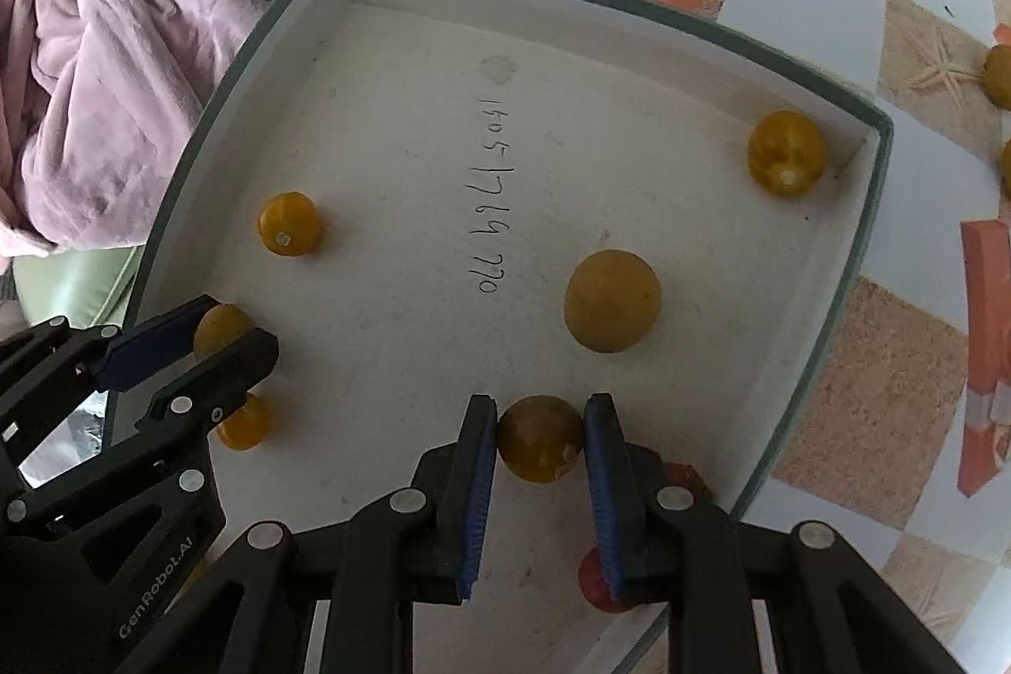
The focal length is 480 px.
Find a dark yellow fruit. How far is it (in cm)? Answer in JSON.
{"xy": [611, 309], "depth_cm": 11.0}
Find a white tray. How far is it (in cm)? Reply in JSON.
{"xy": [371, 90], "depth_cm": 15.5}
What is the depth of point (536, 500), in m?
0.128
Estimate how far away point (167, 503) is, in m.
0.076
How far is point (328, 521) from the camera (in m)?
0.140
